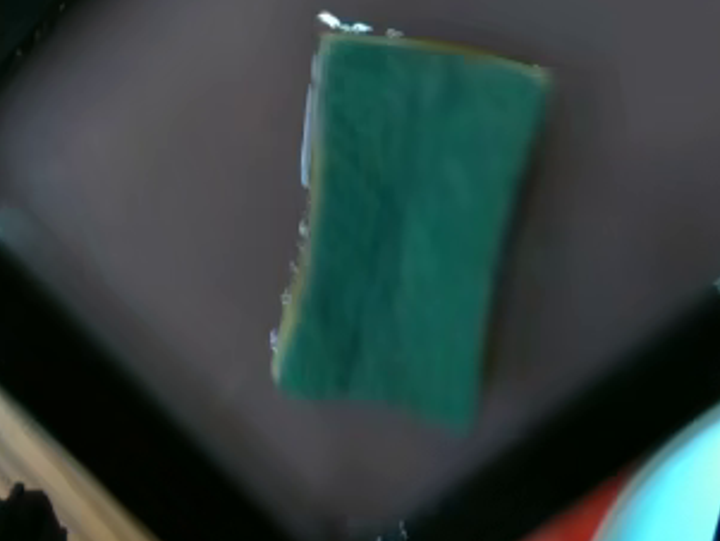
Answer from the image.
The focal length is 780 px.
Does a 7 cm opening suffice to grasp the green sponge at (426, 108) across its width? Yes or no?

Yes.

